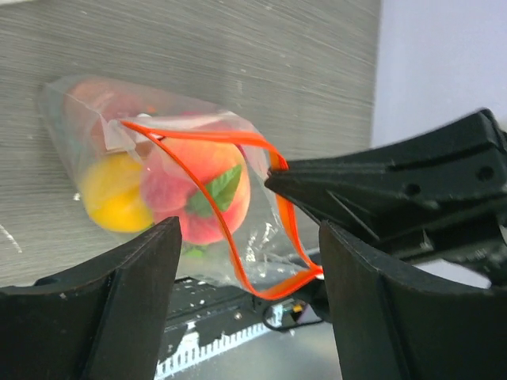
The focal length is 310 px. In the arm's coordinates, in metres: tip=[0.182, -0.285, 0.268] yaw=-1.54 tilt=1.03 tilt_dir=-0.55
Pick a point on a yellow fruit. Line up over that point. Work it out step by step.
Yellow fruit: pixel (109, 184)
Where the gripper would land: (160, 206)
Offset right in the image ≈ -0.023 m
Offset up in the image ≈ 0.015 m
Image right, in the arm's axes = (cos(yaw), sin(yaw)) = (cos(-1.54), sin(-1.54)) = (0.031, -1.000)
Image up, in the arm's axes = (-sin(yaw), cos(yaw)) = (1.000, 0.031)
Move = offset right × image right + offset up × image up = -0.023 × (0.031, -1.000) + 0.015 × (1.000, 0.031) = (0.014, 0.023) m
Target = tip + move = (0.182, -0.285) + (0.014, 0.023) = (0.196, -0.262) m
Distance to move = √(0.014² + 0.023²) = 0.027 m
Lined up before the move (within 0.02 m)? 0.027 ≥ 0.02, so no
